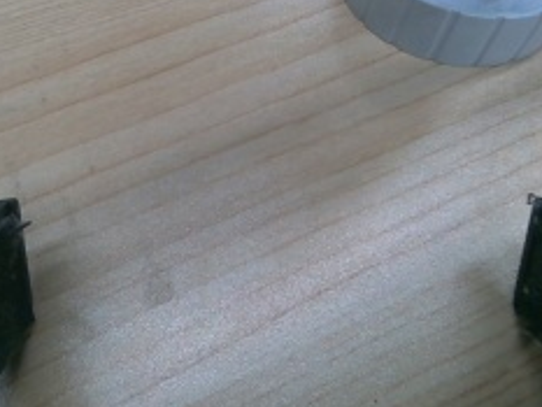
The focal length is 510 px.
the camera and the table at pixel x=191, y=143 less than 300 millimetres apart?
Yes
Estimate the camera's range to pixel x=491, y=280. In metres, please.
0.101 metres
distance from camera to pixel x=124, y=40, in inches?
4.7 inches
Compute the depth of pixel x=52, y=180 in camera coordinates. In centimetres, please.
10.1 centimetres
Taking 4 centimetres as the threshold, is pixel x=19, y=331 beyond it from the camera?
Yes
